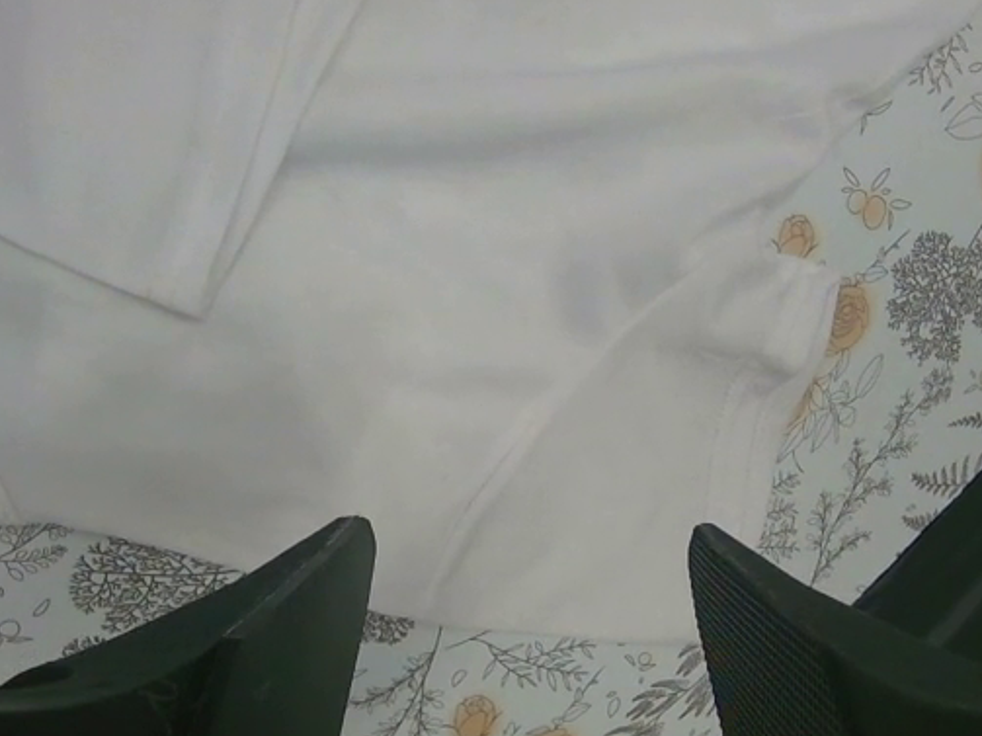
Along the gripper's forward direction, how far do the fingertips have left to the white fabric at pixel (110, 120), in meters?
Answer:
0.117 m
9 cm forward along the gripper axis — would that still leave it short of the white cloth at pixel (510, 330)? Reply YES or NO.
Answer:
YES
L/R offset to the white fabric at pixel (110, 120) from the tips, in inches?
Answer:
left: 4.5 in
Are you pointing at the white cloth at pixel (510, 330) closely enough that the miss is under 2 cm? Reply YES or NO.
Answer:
NO
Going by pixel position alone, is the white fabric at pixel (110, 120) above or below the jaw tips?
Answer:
above
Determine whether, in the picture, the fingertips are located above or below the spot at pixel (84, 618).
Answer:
above
